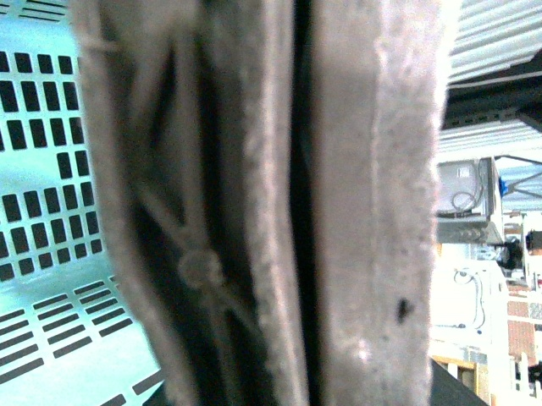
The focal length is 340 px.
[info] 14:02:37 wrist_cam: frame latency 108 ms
Prompt: Guess how far point <14, 248> is from the lens.
Response: 25.1 cm

Prompt: Determine the additional camera distance of point <96, 284> over point <80, 360>.
Response: 6.4 cm

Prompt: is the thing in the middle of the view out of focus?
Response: yes, it's quite blurry

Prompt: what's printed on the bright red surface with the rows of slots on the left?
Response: it's pale blue-green, not red

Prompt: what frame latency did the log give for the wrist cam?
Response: the log gives a frame latency of 108 ms.

Prompt: How much more distant than point <60, 315> is point <479, 119>?
Response: 41.6 cm

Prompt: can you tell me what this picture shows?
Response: a blurry grey and dark object fills the middle up close, with a pale slotted plastic surface on the left and a cluttered room on the right.

